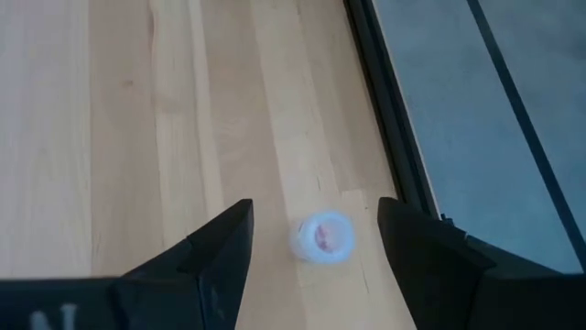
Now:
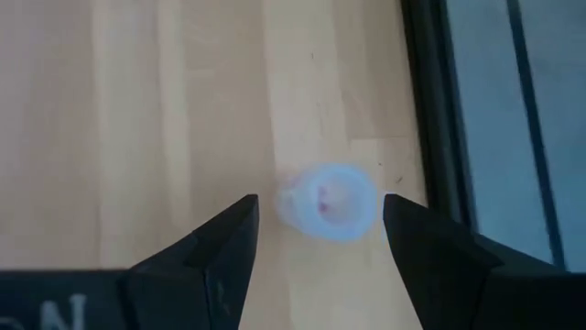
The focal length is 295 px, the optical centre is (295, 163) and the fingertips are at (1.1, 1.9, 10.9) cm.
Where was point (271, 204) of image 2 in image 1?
[287, 246]
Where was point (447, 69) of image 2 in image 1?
[404, 131]
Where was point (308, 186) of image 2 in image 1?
[309, 227]
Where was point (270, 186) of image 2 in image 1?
[285, 232]
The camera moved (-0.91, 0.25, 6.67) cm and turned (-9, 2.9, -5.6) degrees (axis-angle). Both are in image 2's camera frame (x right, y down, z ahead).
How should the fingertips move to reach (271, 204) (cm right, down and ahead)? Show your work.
Match in image 1: (287, 246)
Lens distortion: small
Without the rotation = (287, 246) rotated by (9, -2.9, 5.6) degrees = (267, 196)
Shift in y = 196 − 204 = -8 px, too small to triangulate
Estimated depth ≈ 16.8 cm
Right of the camera = (x − centre x) × depth / focal length = (271 − 295) × 16.8 / 295 = -1.4 cm
Down from the camera = (y − centre y) × depth / focal length = (204 − 163) × 16.8 / 295 = 2.3 cm
Offset = (right, down, depth) − fingertips = (-1.4, 2.3, 16.8) − (1.1, 1.9, 10.9) = (-2.5, 0.4, 5.9) cm
Is that point where the fingertips would close? no
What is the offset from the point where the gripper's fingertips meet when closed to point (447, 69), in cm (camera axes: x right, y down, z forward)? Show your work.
Match in image 1: (404, 131)
Lens distortion: small
Without the rotation = (404, 131) rotated by (9, -2.9, 5.6) degrees = (395, 94)
Shift in x = 395 − 447 = -52 px
Pixels from centre = 395 − 295 = 100 px
Depth = (focal length × move right − pixels from centre × move ahead) / shift = (295 × (-0.91) − 100 × 6.67) / (-52) = (-268.45 − 667) / (-52) = -935.45 / (-52) = 18.0 cm
Right of the camera = (x − centre x) × depth / focal length = (447 − 295) × 18.0 / 295 = 9.3 cm
Down from the camera = (y − centre y) × depth / focal length = (69 − 163) × 18.0 / 295 = -5.7 cm
Offset = (right, down, depth) − fingertips = (9.3, -5.7, 18.0) − (1.1, 1.9, 10.9) = (8.2, -7.6, 7.1) cm
Is that point where the fingertips would close? no
